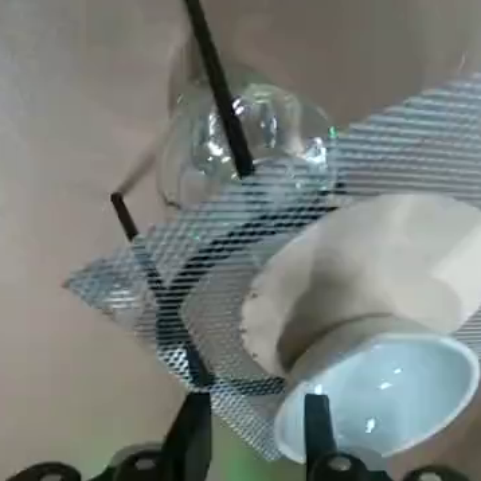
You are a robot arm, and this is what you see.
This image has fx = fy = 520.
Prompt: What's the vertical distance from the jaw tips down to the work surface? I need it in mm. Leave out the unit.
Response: 146

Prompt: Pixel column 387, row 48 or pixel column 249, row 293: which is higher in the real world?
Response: pixel column 249, row 293

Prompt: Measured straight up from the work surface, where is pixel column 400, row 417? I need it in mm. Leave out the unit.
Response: 154

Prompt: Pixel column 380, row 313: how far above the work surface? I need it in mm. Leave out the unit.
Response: 139

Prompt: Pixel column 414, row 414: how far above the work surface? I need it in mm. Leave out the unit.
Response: 154

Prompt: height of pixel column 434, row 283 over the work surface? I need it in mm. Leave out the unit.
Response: 135

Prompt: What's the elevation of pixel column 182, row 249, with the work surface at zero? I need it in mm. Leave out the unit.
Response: 124

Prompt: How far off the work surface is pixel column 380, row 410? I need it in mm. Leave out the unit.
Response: 151

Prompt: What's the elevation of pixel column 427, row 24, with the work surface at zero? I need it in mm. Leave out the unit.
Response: 0

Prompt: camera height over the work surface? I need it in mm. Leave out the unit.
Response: 224

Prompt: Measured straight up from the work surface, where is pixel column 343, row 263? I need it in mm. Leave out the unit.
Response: 131

